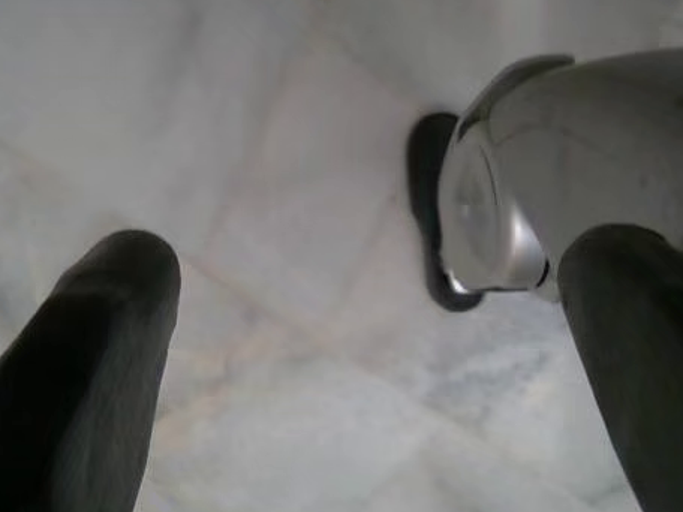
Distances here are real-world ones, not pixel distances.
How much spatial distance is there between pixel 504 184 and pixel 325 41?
0.380 metres

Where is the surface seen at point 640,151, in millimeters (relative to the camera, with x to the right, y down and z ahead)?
(68, -24, 139)

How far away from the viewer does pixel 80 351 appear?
67mm

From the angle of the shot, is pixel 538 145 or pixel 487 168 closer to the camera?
pixel 538 145

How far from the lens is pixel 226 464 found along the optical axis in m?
0.643

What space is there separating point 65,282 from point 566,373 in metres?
0.613

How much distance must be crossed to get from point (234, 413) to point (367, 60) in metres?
0.376

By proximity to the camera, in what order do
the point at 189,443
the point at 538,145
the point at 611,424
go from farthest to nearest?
the point at 189,443 > the point at 538,145 > the point at 611,424

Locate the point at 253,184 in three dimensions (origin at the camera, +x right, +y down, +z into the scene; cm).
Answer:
(-8.4, -6.9, 58.3)

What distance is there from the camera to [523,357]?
0.618 meters

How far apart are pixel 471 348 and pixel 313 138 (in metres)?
0.259

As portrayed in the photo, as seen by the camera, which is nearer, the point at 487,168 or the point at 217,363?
the point at 487,168

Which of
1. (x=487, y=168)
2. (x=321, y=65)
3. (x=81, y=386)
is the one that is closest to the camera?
(x=81, y=386)

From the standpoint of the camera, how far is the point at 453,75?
22.21 inches

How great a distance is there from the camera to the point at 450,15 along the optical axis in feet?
1.820

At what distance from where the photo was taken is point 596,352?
0.092 meters

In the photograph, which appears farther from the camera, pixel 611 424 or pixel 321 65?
pixel 321 65

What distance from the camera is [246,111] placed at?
570mm

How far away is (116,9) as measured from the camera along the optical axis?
549 millimetres

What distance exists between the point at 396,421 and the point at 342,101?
0.324 m

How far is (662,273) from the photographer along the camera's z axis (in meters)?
0.081

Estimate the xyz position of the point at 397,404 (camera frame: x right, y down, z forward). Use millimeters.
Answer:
(57, 150, 624)
